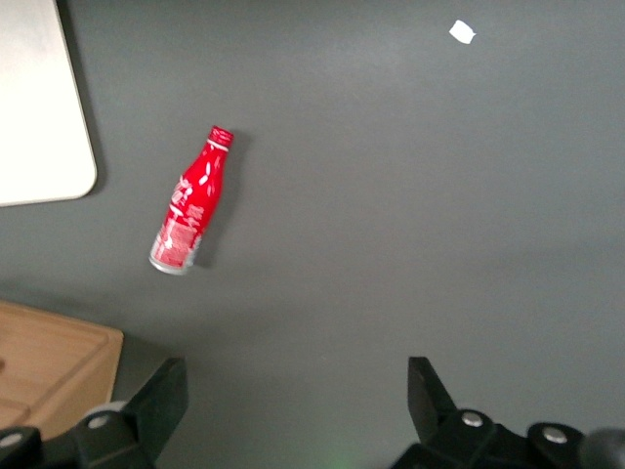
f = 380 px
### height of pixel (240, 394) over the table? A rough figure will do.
0 inches

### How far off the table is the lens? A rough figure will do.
20 inches

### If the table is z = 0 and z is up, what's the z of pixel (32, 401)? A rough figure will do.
6 inches

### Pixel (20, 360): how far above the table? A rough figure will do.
4 inches

